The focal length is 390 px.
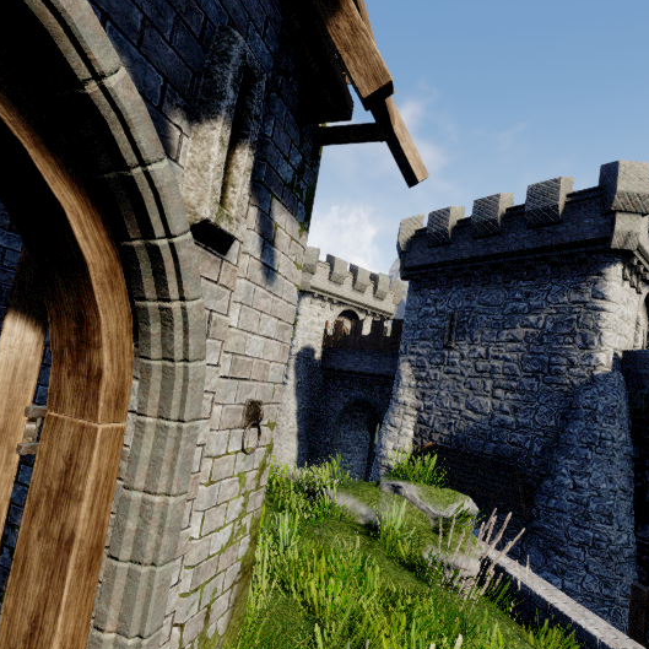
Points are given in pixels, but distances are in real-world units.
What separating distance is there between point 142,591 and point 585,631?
230 inches

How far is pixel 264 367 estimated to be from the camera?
3.31 meters

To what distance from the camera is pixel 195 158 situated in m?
2.35

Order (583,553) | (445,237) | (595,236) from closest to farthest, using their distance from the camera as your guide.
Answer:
(583,553) < (595,236) < (445,237)

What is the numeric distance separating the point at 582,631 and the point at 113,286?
6801 mm

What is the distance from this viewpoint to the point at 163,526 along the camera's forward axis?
2.06m

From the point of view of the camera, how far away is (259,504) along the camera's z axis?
3.45 m

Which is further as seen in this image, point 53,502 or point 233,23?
point 233,23

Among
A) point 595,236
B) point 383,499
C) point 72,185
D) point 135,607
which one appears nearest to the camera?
point 72,185

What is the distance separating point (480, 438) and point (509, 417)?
1643 mm

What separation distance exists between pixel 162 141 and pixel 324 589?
188 inches

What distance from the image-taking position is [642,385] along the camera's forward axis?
1427cm

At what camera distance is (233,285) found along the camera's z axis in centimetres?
288

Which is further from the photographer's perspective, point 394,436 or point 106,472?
point 394,436

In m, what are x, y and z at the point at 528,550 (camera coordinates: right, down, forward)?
(7.76, 8.62, 14.46)

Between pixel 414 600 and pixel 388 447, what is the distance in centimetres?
1590

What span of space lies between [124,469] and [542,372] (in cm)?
1686

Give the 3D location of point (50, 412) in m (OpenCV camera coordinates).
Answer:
(-1.49, 0.49, 2.15)

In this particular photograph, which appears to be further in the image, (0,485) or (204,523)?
(204,523)

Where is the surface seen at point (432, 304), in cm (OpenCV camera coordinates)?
(570, -97, 2061)

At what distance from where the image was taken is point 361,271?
32.5 m

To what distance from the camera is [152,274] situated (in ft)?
6.69

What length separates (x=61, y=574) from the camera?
75.7 inches
